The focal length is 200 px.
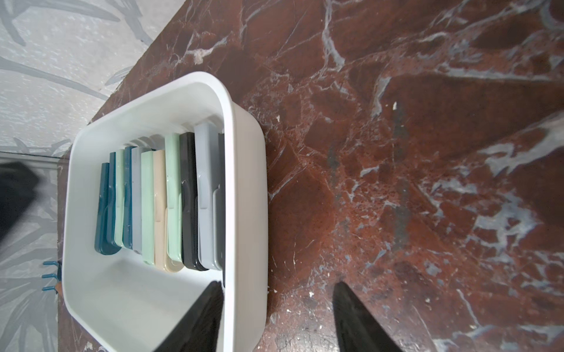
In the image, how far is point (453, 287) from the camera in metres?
0.128

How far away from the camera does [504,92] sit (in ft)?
0.397

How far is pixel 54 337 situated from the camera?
1.853 ft

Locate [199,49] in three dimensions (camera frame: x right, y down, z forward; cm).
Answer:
(-10.6, -16.7, 27.7)

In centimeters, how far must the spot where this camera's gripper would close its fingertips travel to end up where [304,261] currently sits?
9.2

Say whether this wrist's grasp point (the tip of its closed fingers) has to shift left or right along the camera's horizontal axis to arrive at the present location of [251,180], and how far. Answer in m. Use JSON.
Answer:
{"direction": "left", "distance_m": 0.021}

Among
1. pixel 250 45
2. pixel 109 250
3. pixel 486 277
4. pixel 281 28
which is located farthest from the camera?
pixel 109 250

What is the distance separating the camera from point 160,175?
243 millimetres

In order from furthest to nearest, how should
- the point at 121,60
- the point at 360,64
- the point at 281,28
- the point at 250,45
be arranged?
the point at 121,60 > the point at 250,45 > the point at 281,28 > the point at 360,64

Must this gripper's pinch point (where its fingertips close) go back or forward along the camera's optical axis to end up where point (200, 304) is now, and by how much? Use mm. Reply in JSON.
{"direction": "back", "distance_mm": 17}

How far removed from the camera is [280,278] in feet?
0.633

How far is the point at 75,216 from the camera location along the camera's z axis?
12.32 inches

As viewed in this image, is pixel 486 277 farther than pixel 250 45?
No

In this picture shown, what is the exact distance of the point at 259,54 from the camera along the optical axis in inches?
8.73

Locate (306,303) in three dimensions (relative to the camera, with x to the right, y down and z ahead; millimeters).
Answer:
(27, 106, 178)

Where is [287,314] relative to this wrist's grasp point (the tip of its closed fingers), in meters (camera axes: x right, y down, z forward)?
(0.010, 0.070, 0.092)

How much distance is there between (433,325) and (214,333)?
143mm

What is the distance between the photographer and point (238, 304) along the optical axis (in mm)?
132

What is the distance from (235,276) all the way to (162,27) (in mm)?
422

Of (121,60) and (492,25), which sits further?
(121,60)

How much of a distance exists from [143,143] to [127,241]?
138mm

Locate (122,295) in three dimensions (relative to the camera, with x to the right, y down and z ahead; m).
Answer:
(-0.226, 0.164, 0.292)

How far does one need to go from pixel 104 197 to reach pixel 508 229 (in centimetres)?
46.5

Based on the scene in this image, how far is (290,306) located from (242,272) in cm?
7.8

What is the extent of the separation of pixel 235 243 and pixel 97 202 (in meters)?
0.339

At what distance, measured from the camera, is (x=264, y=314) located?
0.586ft
